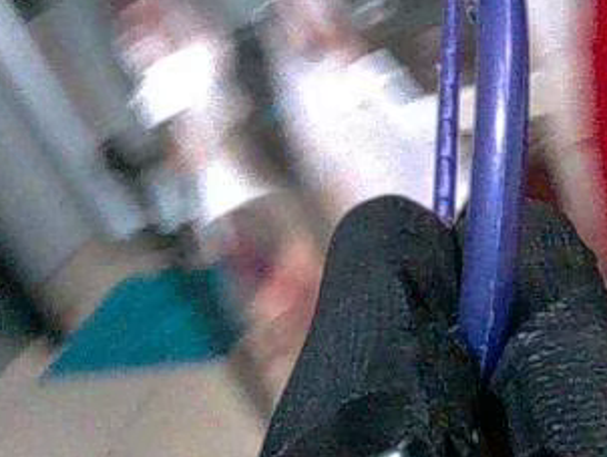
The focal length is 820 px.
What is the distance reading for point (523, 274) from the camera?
0.075 metres

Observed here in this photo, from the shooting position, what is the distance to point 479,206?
7.4cm

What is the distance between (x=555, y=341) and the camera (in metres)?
0.067

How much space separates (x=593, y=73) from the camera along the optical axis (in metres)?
0.524

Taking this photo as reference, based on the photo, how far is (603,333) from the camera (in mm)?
67

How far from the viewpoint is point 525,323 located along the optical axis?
7.0 centimetres

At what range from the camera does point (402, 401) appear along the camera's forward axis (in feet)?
0.197

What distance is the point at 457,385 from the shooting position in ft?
0.210

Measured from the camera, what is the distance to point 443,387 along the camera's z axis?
63 mm
